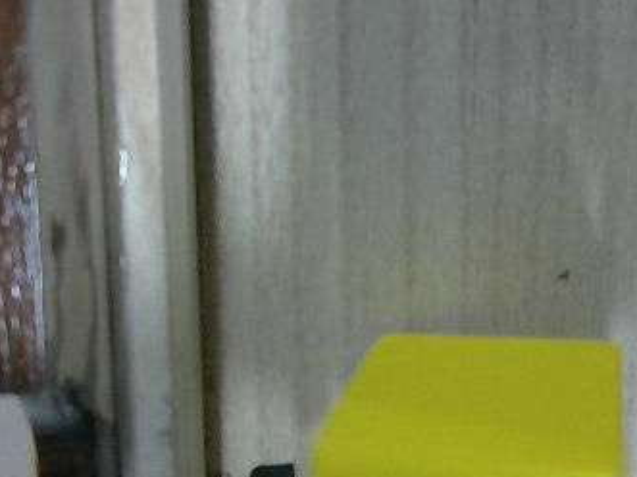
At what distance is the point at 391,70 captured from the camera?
17.7 cm

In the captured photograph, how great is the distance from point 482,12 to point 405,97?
0.023 meters

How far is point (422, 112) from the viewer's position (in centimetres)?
17.9

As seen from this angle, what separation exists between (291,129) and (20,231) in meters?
0.077

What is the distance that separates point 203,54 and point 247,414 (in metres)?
0.075

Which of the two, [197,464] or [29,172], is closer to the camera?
[29,172]

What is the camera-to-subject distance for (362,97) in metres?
0.178

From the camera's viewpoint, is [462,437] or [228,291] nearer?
[462,437]

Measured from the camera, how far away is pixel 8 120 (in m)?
0.108

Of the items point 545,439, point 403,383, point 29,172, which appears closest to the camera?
point 29,172

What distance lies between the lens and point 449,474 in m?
0.145

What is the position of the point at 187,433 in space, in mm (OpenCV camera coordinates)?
(-23, 35, 166)

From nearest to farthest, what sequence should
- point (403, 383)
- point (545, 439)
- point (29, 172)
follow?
point (29, 172) → point (545, 439) → point (403, 383)

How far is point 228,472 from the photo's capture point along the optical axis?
19.6 cm

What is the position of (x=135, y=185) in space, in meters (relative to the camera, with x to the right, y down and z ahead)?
(-0.028, -0.008, 0.140)

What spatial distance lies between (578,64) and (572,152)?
1.8cm

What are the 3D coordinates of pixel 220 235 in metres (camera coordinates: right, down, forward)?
(-0.020, -0.001, 0.183)

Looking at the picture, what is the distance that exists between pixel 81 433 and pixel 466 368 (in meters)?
0.077

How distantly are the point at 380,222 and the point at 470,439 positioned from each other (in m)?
0.051

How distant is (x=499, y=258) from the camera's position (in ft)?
0.613

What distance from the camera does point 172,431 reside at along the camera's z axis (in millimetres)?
153

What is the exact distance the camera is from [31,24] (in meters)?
0.106
